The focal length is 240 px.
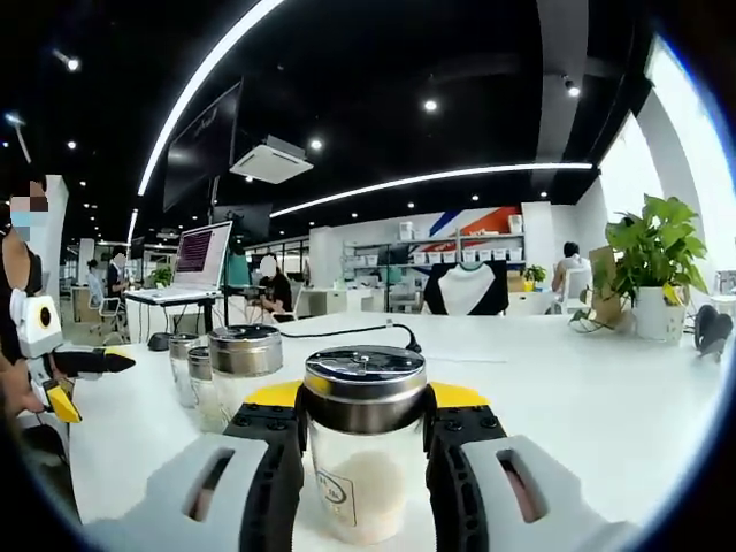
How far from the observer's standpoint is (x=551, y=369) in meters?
0.299

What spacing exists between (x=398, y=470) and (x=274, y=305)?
252.6cm

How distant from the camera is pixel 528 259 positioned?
3.967 meters

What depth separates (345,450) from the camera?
0.264ft

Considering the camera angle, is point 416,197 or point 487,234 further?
point 416,197

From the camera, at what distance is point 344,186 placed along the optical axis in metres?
4.769

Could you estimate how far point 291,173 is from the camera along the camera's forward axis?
10.559ft

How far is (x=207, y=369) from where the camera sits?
172mm

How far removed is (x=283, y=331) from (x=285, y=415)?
0.681 meters

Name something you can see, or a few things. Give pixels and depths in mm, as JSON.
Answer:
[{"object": "end seasoning bottle", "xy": [363, 454], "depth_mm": 79}]

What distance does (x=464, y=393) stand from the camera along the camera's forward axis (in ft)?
0.278

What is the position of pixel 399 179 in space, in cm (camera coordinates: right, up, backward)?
(57.4, 161.7, -385.4)

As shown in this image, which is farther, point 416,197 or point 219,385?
point 416,197

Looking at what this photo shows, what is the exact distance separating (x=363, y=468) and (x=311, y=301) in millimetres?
4151

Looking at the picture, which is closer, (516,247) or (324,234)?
(516,247)

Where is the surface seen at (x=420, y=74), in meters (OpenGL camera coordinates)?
(0.574, 2.116, -1.846)

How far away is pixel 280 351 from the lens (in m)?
0.151

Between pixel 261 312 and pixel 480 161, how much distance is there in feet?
13.096
